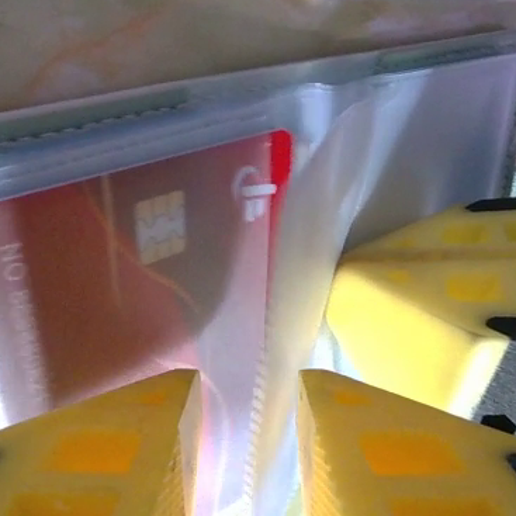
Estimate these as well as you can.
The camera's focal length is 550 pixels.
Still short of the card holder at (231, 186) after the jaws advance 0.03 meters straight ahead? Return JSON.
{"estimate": false}
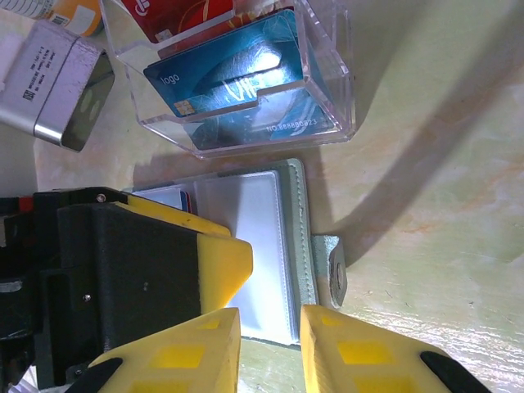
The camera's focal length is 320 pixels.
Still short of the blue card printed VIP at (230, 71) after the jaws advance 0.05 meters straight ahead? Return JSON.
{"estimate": true}
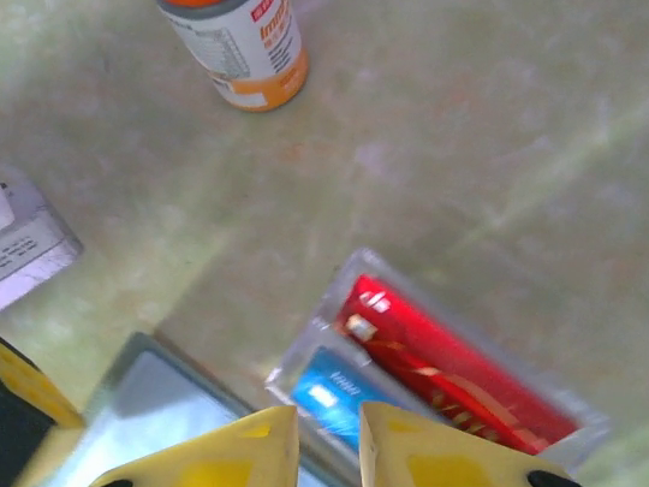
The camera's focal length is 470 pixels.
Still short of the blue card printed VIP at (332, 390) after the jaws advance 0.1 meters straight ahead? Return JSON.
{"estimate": false}
